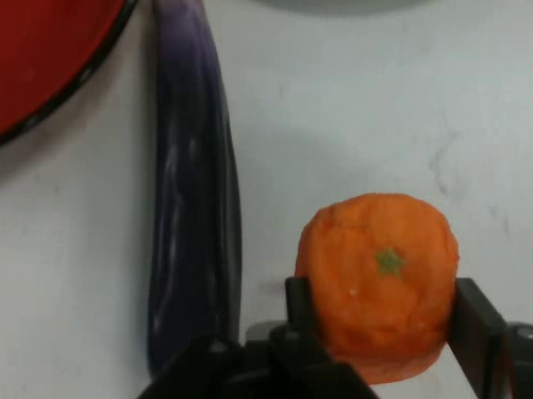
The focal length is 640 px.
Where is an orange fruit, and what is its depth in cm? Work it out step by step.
Location: (380, 281)
Edge pixels: (351, 199), (424, 370)
Apparent span = √((424 − 351)² + (370 − 199)²) = 186 px
Physical span ≈ 5.1 cm
Depth = focal length × physical span ÷ apparent span = 640 × 5.1 ÷ 186 = 17.5 cm
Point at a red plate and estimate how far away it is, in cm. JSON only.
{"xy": [7, 36], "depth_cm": 32.4}
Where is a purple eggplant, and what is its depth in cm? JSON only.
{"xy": [194, 217], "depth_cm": 26.6}
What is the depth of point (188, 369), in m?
0.123
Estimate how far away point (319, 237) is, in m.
0.179
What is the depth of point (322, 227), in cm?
18.1
